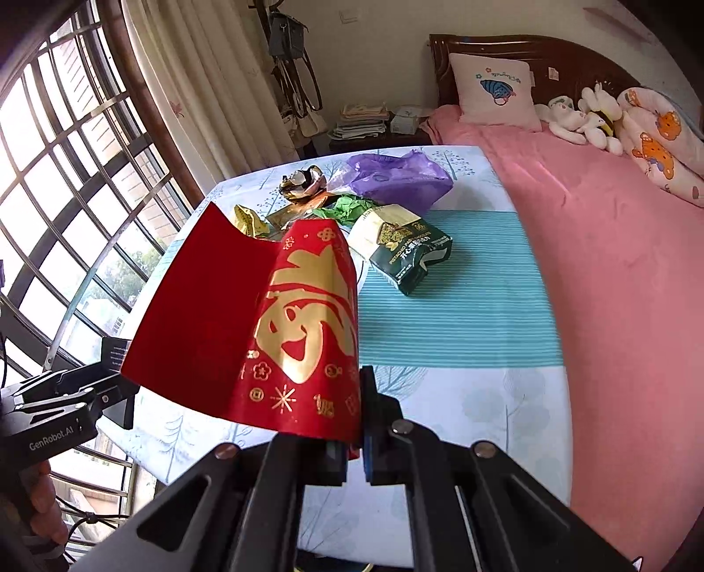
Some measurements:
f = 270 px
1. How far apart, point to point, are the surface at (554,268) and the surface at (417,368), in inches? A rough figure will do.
around 15 in
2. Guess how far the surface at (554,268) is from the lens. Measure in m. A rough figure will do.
around 0.41 m
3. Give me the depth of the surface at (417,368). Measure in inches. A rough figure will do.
around 9 in
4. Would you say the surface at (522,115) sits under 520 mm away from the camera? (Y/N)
N
